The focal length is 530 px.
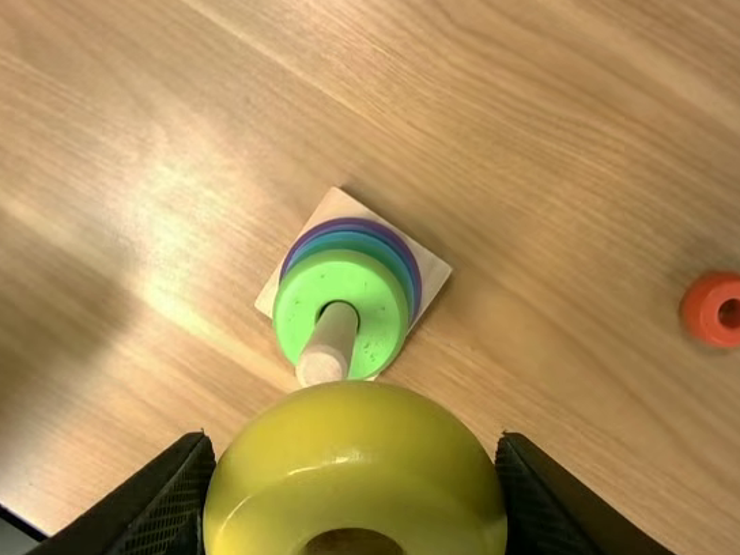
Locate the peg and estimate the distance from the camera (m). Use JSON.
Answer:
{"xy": [332, 342], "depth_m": 0.148}

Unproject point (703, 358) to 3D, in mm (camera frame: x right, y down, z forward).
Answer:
(202, 49, 323)

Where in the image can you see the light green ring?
(370, 290)

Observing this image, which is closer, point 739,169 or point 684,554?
point 739,169

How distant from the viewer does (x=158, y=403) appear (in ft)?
1.094

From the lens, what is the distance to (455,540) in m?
0.075

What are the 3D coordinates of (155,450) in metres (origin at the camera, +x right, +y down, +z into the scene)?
(-0.139, 0.113, 0.338)

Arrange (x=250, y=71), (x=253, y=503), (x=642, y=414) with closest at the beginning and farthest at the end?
(x=253, y=503) < (x=250, y=71) < (x=642, y=414)

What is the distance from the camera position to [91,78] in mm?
308

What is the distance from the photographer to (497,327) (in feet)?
1.059

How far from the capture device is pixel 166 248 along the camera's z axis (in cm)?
32.1

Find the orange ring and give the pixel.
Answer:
(724, 310)

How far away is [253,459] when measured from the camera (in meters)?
0.077

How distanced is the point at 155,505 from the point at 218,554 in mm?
15

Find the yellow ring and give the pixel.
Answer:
(357, 464)

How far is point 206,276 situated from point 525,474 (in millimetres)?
275

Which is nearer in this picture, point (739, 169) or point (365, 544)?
point (365, 544)

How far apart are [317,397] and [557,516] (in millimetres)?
37

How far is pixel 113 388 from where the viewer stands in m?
0.333

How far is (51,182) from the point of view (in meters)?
0.317

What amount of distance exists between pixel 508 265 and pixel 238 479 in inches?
10.41
